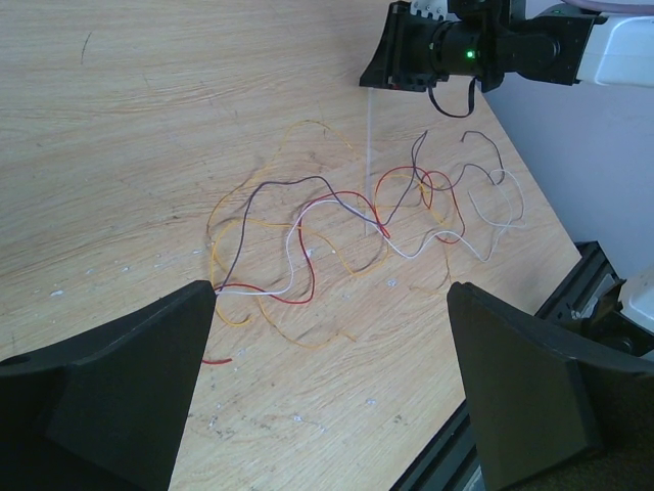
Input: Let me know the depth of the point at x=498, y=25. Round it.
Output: roughly 39 cm
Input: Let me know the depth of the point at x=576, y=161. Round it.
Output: roughly 76 cm
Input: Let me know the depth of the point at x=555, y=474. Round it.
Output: roughly 8 cm
